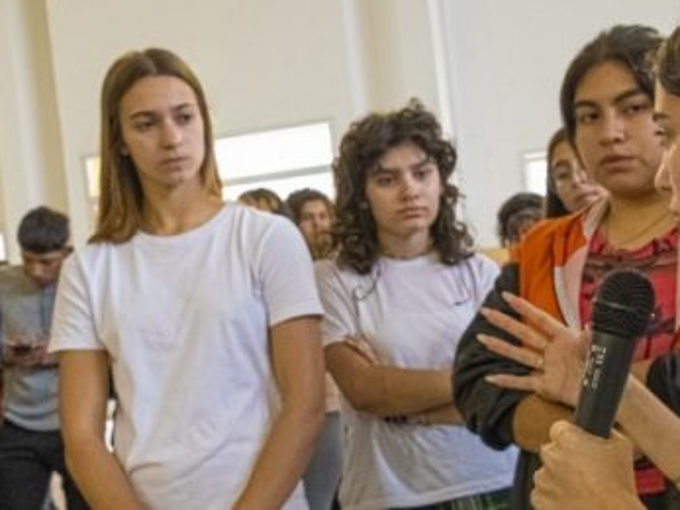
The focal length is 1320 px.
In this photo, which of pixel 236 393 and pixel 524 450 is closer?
pixel 524 450

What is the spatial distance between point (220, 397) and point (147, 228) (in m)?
0.35

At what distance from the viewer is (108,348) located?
2.33 metres

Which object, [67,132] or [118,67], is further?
[67,132]

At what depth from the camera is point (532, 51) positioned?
899 cm

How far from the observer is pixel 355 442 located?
8.74ft

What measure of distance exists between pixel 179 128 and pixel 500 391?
813 millimetres

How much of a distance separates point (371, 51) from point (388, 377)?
6.79 metres

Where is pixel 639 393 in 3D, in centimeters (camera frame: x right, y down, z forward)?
(36, 17, 157)

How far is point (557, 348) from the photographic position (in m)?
1.66

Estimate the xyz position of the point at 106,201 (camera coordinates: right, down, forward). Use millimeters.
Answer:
(-426, -99, 2449)

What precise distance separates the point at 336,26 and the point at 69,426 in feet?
22.9

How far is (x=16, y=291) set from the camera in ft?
14.9

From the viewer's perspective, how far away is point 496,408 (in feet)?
6.18

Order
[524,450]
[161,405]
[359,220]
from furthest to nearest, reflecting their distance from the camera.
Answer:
[359,220] → [161,405] → [524,450]

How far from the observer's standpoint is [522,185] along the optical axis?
29.8ft

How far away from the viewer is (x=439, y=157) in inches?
113

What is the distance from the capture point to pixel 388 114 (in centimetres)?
288

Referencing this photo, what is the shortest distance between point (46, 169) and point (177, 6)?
1718 mm

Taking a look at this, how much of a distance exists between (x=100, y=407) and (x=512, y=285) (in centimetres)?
78

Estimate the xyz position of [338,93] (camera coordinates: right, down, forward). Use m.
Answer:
(-0.01, -1.10, 9.02)

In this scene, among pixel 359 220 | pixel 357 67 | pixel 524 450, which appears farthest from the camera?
pixel 357 67

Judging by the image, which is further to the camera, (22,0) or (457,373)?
(22,0)
